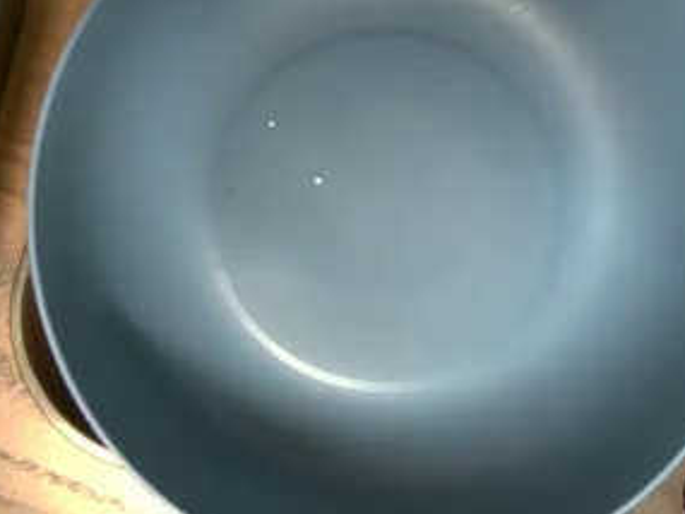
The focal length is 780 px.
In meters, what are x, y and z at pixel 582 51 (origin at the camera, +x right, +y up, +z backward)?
(0.075, 0.064, -0.242)

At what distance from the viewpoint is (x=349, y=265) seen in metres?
0.253

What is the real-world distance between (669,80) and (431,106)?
7.1 centimetres

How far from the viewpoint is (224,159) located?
0.802ft

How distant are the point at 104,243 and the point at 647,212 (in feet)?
0.542

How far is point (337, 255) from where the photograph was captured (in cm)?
25.2

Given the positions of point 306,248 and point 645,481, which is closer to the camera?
point 645,481

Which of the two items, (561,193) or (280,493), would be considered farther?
(561,193)

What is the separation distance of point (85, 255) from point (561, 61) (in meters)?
0.157

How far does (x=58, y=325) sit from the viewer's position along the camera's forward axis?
207mm

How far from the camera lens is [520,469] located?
0.796 ft

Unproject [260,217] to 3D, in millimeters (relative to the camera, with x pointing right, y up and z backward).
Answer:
(-26, 13, -248)

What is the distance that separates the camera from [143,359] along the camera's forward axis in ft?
0.757

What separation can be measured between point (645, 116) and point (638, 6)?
0.112 feet

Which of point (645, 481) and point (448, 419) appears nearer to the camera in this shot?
point (645, 481)

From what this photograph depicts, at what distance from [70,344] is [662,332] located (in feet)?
0.561

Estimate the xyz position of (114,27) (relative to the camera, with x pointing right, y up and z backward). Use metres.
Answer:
(-0.061, 0.062, -0.205)

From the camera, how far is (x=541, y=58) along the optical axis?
24.8 centimetres

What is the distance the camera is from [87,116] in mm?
210

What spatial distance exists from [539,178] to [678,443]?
0.090 metres

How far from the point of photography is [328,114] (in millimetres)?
247
